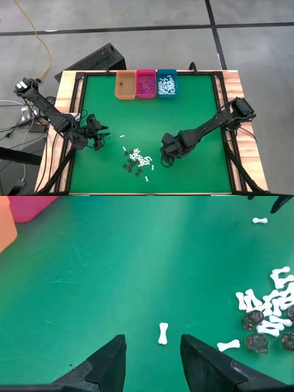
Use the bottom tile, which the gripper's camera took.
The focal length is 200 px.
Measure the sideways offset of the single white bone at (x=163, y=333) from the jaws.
Right by 2.2 centimeters.
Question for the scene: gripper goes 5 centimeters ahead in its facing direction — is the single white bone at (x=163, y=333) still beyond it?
Yes.
